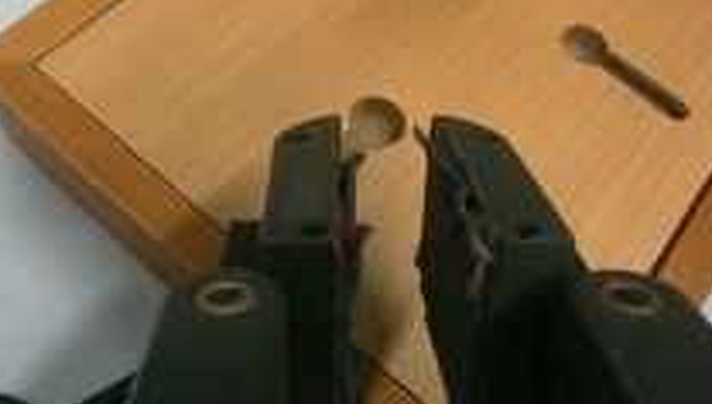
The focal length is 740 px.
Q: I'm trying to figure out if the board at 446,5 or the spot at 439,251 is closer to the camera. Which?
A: spot at 439,251
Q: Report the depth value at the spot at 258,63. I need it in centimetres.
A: 13
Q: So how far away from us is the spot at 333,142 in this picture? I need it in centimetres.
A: 9
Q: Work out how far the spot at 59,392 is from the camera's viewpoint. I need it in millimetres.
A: 121
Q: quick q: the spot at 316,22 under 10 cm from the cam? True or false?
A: False
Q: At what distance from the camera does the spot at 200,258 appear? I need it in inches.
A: 4
